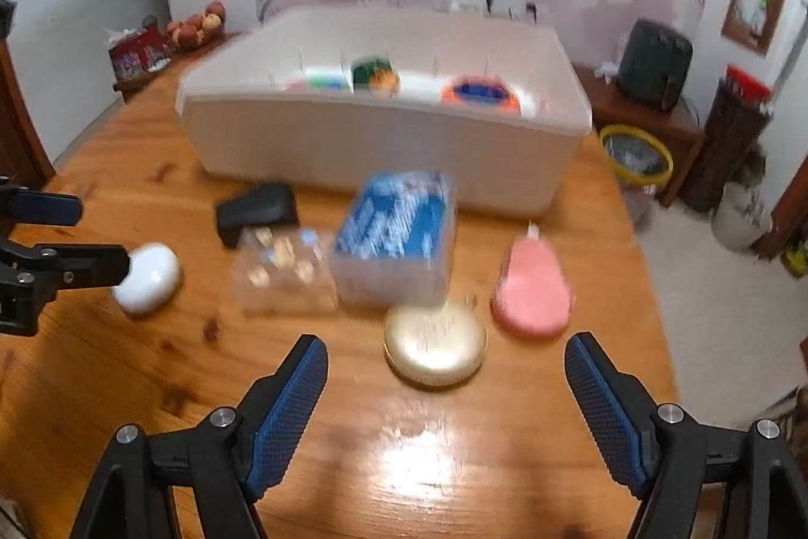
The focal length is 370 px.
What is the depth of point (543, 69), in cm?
34.8
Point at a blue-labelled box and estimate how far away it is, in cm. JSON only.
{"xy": [396, 235], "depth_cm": 18.1}
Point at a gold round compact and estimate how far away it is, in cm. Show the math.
Position in the image: (435, 344)
Endpoints: (386, 357), (485, 331)
Size in the image = sqrt((485 - 386)**2 + (357 - 331)**2) = 102 px
Physical size ~ 5.1 cm
Depth = focal length * physical size / size in the image = 370 * 5.1 / 102 = 18.5 cm
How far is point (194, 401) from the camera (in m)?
0.151
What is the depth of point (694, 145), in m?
1.078
